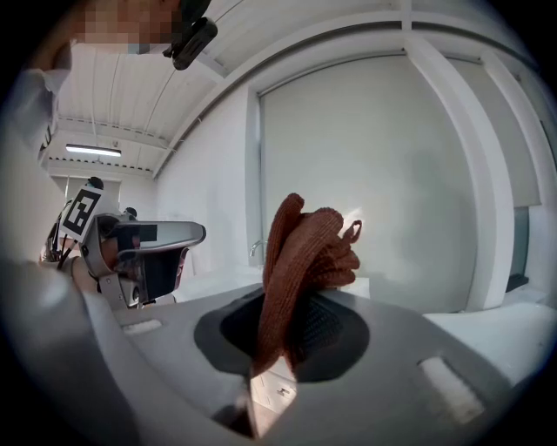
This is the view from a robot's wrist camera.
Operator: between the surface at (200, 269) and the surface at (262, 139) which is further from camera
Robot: surface at (200, 269)
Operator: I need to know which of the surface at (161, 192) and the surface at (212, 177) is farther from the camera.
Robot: surface at (161, 192)
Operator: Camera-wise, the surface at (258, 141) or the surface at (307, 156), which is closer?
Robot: surface at (307, 156)
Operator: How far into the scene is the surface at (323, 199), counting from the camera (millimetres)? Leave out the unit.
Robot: 842
